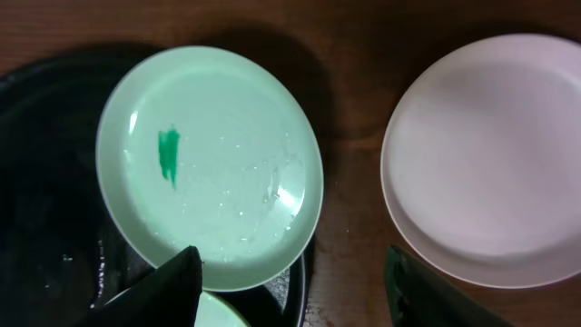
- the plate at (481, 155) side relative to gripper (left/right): Right.
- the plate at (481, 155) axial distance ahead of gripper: 13.9 centimetres.
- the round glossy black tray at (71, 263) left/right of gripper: Left.
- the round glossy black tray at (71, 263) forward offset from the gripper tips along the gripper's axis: 13.7 centimetres.
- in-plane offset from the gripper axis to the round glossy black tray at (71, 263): 20.5 centimetres to the left, then 13.0 centimetres down.
